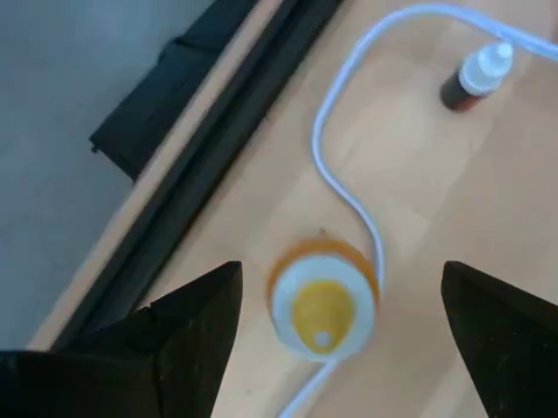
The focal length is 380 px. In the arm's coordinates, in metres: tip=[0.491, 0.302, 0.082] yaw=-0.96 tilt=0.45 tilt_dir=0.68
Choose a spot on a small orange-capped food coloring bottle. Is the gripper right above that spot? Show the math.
Small orange-capped food coloring bottle: pixel (322, 298)
Going straight down, the gripper lands at: (346, 279)
Error right in the picture ~ -0.006 m
Error up in the picture ~ -0.003 m
Picture right, in the arm's axes = (cos(yaw), sin(yaw)) = (cos(-0.96), sin(-0.96)) = (0.574, -0.819)
Picture up, in the arm's axes = (-sin(yaw), cos(yaw)) = (0.819, 0.574)
Move = error right * picture right + error up * picture up = -0.006 * (0.574, -0.819) + (-0.003) * (0.819, 0.574) = (-0.006, 0.003) m
Target = tip + move = (0.491, 0.302) + (-0.006, 0.003) = (0.485, 0.305) m
Length of the move = sqrt((-0.006)**2 + 0.003**2) = 0.007 m
Lined up (within 0.02 m)? 0.007 < 0.02, so yes
